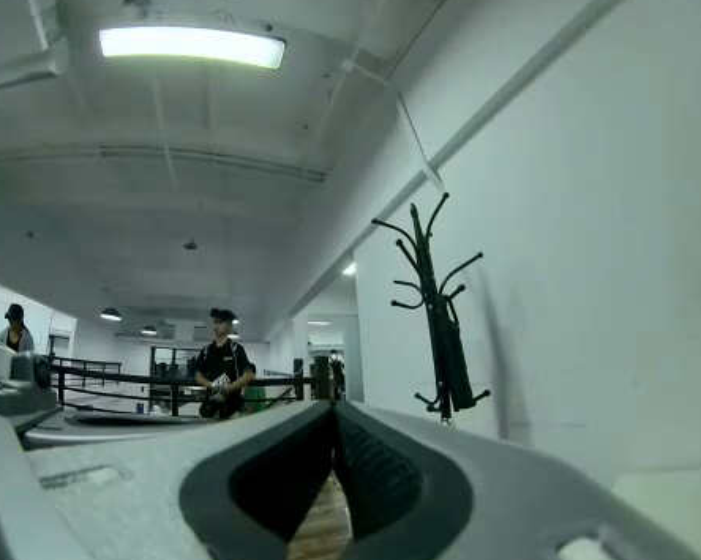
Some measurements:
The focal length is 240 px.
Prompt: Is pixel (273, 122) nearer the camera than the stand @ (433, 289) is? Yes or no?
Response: no

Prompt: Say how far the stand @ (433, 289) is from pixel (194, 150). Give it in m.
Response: 3.16

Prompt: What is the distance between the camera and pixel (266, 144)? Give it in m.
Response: 2.55

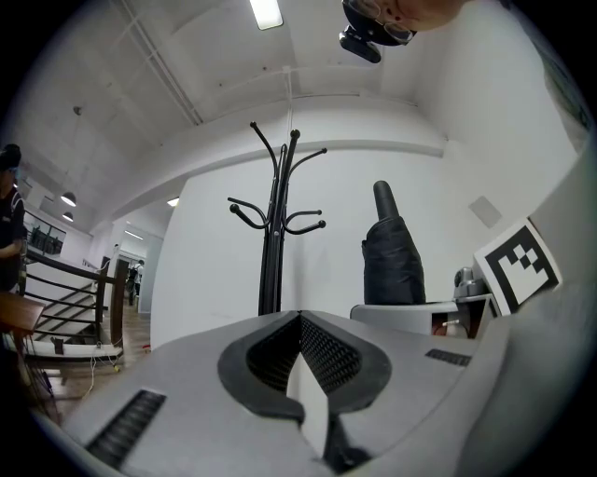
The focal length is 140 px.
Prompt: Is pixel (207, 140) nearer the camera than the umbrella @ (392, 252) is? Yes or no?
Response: no

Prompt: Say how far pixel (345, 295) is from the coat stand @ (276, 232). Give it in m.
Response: 0.43

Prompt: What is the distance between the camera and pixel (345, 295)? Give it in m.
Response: 0.58

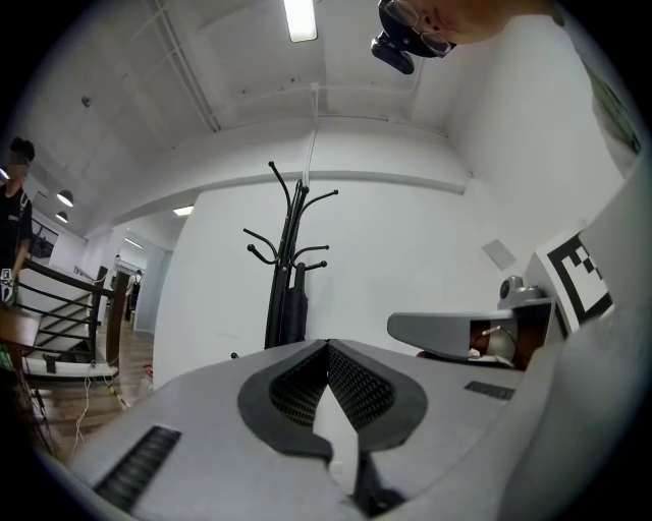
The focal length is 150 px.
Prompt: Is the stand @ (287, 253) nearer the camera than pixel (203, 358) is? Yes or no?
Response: yes

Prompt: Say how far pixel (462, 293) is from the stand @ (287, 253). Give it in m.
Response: 0.97

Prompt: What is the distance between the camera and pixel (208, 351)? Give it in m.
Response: 0.68

